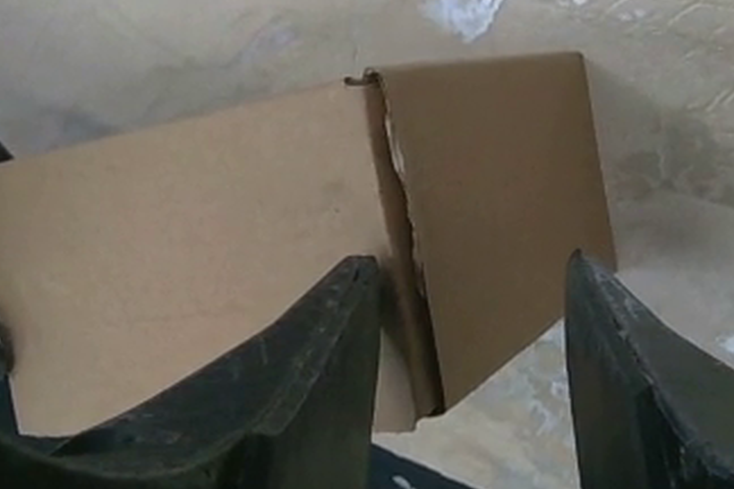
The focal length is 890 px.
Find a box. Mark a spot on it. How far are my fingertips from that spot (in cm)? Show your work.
Where the fingertips would meet: pixel (471, 275), depth ≈ 14.9 cm
Box: pixel (141, 250), depth ≈ 17.4 cm
Ahead = object depth - fingertip depth = 17.4 - 14.9 = 2.5 cm
Right of the fingertips ≈ -6.5 cm
Down from the fingertips ≈ -0.2 cm
Distance = sqrt(ahead^2 + right^2 + down^2) = sqrt(2.5^2 + (-6.5)^2 + (-0.2)^2) = 7.0 cm
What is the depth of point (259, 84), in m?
0.285
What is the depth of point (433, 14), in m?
0.254
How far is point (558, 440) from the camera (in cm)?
25.7
